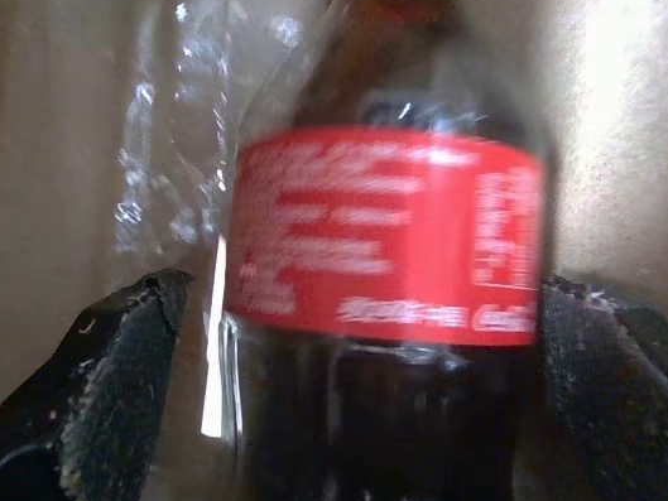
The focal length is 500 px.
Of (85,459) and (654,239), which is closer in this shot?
(85,459)

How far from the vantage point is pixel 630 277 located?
9.6cm

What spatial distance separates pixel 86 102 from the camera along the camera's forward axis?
129 millimetres

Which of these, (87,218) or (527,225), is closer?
(527,225)

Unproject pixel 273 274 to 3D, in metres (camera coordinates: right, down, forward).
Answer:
(-0.010, 0.004, 0.079)

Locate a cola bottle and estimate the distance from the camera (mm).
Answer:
[383,244], 73 mm

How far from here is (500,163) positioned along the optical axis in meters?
0.080

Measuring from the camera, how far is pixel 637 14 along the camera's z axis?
9.9cm

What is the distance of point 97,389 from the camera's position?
2.53 inches

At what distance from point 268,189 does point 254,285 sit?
16 mm

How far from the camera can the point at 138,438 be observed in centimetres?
7.7

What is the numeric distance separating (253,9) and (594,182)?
0.296 ft

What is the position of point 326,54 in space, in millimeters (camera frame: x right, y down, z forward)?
(-1, -36, 91)

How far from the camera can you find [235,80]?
0.123 meters

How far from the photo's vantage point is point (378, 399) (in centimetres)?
7.4

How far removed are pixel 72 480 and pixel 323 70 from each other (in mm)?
74

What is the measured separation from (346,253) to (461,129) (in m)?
0.027

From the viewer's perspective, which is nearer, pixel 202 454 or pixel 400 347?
pixel 400 347
